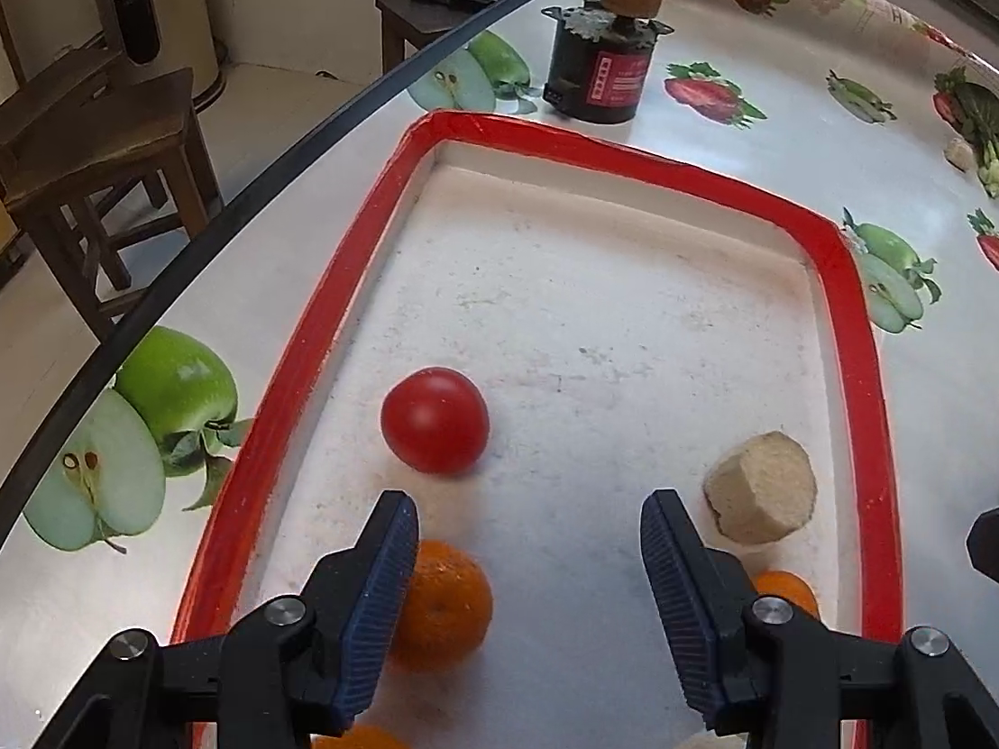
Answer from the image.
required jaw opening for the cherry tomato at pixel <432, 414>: 3.2 cm
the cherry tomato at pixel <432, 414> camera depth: 15.7 cm
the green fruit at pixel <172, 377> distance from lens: 16.5 cm
